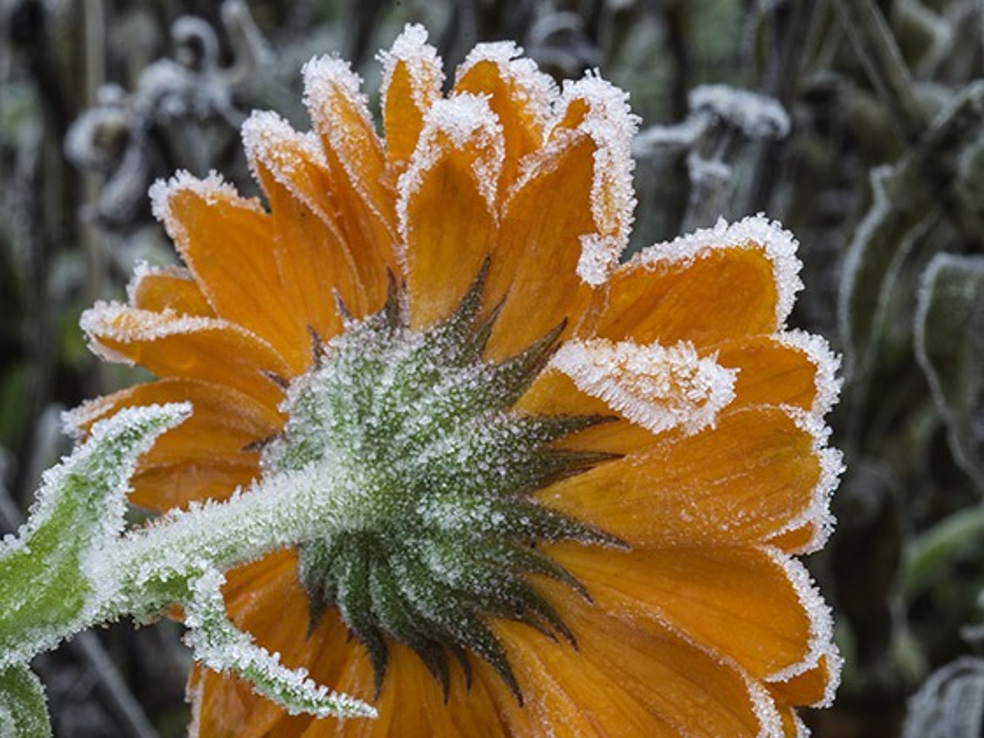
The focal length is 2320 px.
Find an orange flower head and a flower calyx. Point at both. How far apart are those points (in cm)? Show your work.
Orange flower head: at (492, 482), depth: about 16.0 cm
Flower calyx: at (434, 484), depth: about 16.1 cm
Difference in the image plane: about 0.4 cm
Depth difference = 16.1 - 16.0 = 0.1 cm
Straight-line distance = sqrt(difference in the image plane^2 + depth difference^2) = sqrt(0.4^2 + 0.1^2) = 0.4 cm
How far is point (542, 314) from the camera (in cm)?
15.8
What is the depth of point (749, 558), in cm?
15.4
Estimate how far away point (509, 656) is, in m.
0.163
